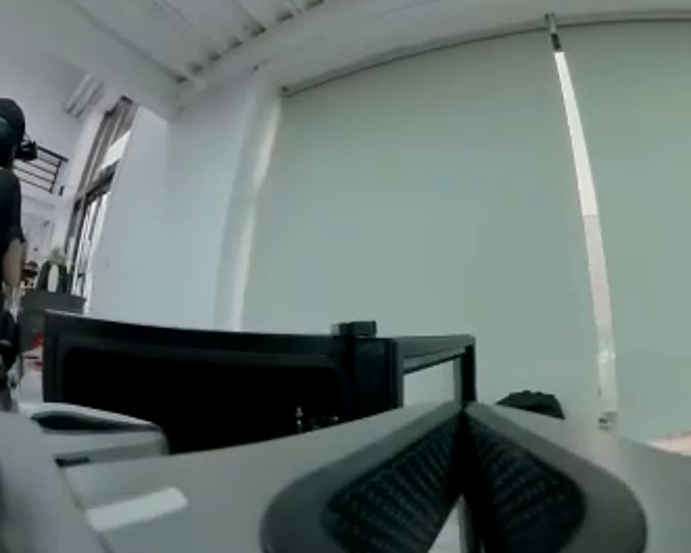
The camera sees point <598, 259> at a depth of 89 cm.
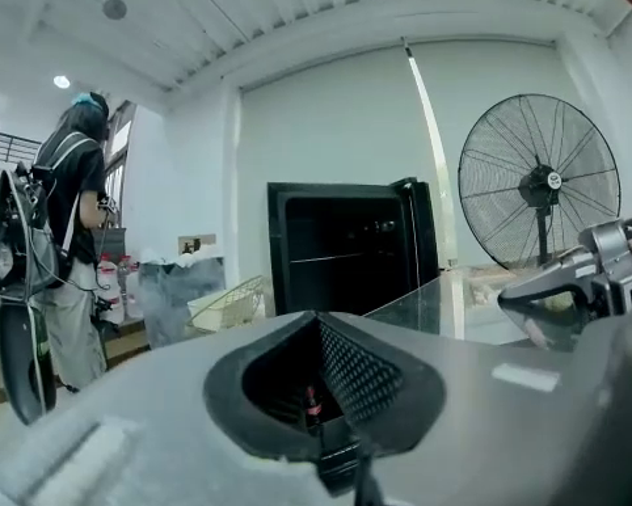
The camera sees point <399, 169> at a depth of 129 cm.
